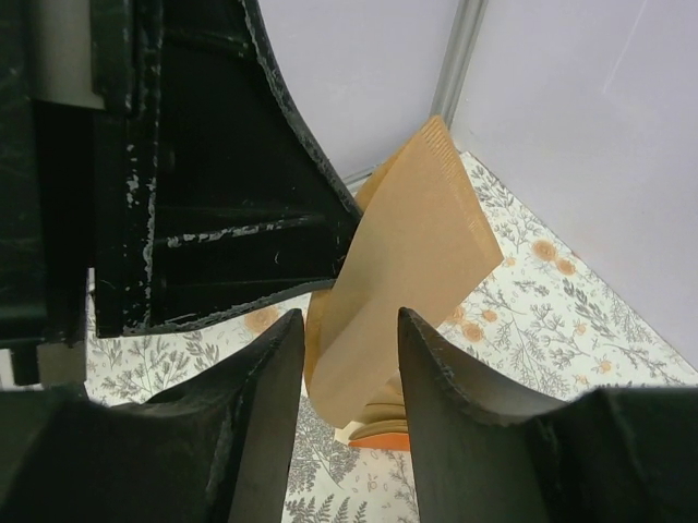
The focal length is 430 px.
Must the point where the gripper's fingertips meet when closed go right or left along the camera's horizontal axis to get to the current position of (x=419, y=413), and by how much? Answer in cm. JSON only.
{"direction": "right", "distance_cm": 1.8}

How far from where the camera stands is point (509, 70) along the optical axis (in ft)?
2.082

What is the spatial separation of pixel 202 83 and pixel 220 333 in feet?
1.708

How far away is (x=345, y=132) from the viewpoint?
0.697 m

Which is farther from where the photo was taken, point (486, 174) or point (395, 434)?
point (486, 174)

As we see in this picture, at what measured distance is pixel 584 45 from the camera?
0.524m

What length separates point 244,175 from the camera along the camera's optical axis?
0.332ft

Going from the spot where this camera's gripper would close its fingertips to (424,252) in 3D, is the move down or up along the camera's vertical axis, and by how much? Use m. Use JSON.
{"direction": "up", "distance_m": 0.024}

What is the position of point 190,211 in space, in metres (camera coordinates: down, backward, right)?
(-0.012, -0.098, -0.037)

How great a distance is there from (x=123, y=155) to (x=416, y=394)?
83 mm

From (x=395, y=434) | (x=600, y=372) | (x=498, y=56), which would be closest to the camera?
(x=395, y=434)

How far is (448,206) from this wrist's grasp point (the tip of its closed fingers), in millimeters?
53

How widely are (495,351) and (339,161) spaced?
15.96 inches

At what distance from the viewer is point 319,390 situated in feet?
0.548

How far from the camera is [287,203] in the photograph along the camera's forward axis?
0.366 ft

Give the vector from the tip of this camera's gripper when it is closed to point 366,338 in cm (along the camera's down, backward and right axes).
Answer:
(0.8, -1.1, 0.7)

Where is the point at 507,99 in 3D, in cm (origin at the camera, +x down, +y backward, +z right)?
(-26.0, -66.3, 24.1)

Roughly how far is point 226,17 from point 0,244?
53 mm

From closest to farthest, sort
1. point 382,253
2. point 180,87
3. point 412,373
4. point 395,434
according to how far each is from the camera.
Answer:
point 180,87 < point 412,373 < point 382,253 < point 395,434

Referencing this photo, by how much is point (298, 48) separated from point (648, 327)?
0.626 metres

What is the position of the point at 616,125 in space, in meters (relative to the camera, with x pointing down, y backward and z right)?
(-0.177, -0.533, 0.332)

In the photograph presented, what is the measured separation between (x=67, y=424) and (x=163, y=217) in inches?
2.64

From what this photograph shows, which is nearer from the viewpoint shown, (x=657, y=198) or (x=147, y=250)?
(x=147, y=250)

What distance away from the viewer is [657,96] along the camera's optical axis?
0.480 metres

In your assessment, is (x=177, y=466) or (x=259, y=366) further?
(x=259, y=366)

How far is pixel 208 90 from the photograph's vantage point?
0.284 feet

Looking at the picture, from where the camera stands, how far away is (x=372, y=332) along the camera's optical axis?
160mm
